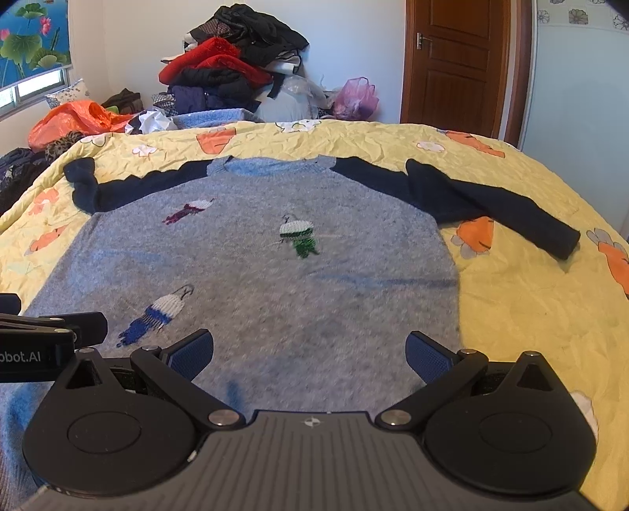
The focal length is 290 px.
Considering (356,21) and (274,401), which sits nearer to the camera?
(274,401)

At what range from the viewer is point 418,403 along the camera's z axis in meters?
0.062

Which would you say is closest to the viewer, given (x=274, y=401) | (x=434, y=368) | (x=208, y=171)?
(x=434, y=368)

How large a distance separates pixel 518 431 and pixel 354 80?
2.100m

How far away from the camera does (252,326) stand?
0.205m

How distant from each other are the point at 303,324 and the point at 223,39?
178.1 centimetres

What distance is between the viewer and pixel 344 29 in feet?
5.436

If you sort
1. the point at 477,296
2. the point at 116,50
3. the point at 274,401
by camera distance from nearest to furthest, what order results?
1. the point at 274,401
2. the point at 477,296
3. the point at 116,50

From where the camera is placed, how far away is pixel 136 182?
407 mm

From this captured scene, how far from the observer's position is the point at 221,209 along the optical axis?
333 millimetres

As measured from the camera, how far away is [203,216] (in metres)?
0.323

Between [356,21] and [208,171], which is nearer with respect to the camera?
[208,171]

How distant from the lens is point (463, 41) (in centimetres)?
153.0

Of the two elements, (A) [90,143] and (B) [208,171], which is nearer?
(B) [208,171]

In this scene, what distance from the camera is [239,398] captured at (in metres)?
0.163

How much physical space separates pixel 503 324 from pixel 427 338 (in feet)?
0.450

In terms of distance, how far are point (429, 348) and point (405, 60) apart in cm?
237.2

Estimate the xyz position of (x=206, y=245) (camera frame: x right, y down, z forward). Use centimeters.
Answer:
(-10.5, -1.9, 27.9)

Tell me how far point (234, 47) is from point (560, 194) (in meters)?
1.783

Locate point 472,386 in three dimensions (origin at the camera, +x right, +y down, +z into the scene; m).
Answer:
(0.047, 0.036, 0.072)

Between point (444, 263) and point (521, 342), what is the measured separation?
0.100 m

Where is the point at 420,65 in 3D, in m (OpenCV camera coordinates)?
(0.811, -1.496, 1.734)

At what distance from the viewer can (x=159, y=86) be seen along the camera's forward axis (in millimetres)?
1987
